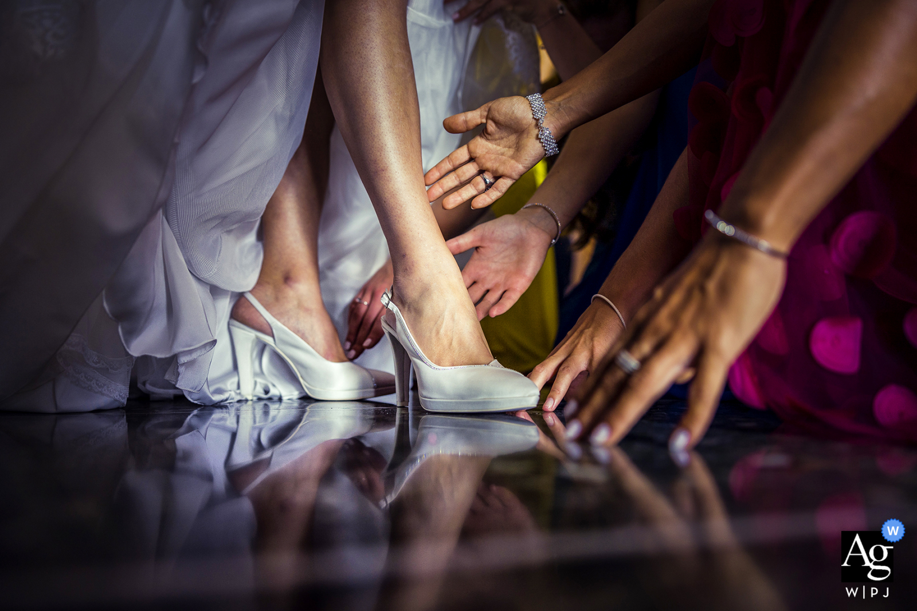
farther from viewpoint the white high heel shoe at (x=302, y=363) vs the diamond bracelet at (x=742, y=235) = The white high heel shoe
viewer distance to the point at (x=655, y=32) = 76.8 centimeters
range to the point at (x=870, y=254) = 51.2 centimeters
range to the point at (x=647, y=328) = 43.2 centimeters
